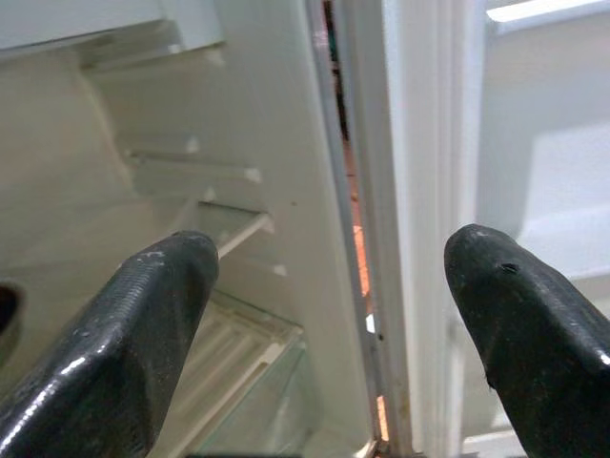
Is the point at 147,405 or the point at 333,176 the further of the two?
the point at 333,176

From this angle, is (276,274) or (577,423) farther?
(276,274)

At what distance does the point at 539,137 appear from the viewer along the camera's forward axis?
0.330 metres

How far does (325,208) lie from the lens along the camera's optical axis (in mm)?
396

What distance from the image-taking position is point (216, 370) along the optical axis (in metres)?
0.470

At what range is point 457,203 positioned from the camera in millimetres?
268

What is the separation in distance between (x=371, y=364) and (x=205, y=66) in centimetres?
41.0

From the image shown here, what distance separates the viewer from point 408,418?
1.747 feet

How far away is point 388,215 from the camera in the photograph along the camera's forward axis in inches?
14.09

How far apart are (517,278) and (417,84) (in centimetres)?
21.2

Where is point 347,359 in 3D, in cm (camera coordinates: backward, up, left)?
(-52.2, -17.7, -5.5)

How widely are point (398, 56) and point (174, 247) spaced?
0.239 metres

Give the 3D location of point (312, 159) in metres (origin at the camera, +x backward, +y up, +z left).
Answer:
(-0.370, 0.066, -0.005)

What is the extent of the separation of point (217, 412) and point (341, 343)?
0.175 metres

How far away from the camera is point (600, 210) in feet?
1.214

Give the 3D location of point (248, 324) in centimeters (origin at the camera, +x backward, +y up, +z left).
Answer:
(-53.1, -13.3, 8.0)

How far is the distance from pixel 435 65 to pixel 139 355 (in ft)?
0.762

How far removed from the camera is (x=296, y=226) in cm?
43.4

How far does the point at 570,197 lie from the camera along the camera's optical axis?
1.196ft

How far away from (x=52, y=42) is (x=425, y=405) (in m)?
0.508

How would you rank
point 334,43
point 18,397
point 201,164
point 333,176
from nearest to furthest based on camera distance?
point 18,397 < point 334,43 < point 333,176 < point 201,164

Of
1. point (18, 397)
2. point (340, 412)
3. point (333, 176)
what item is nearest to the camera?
point (18, 397)

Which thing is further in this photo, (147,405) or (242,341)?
(242,341)
